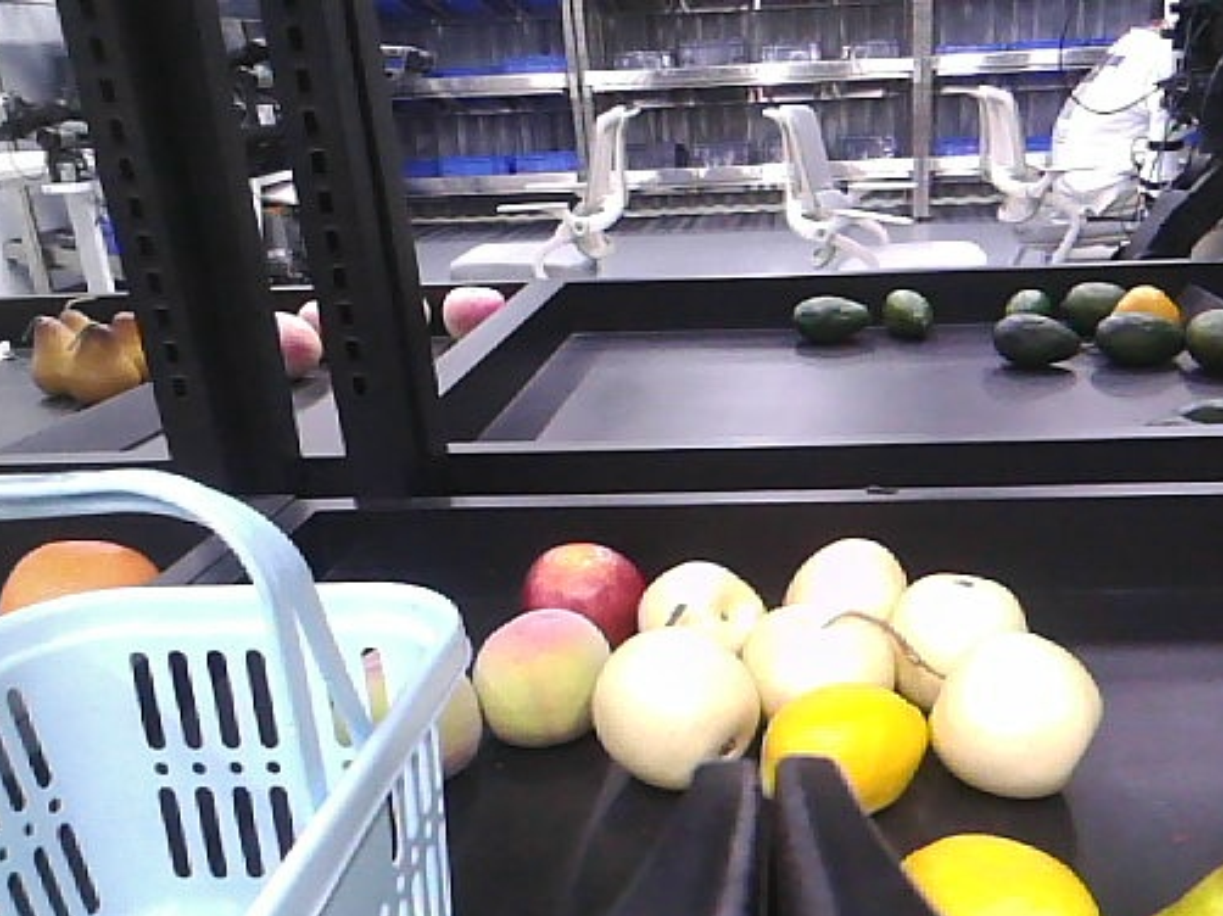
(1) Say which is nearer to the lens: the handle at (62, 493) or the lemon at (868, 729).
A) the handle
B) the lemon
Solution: A)
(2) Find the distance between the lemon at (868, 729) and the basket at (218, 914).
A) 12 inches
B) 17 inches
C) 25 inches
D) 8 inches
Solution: A)
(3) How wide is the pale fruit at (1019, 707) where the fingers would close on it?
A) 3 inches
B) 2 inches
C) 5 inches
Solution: A)
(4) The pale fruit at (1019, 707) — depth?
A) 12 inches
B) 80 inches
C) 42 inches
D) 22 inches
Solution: D)
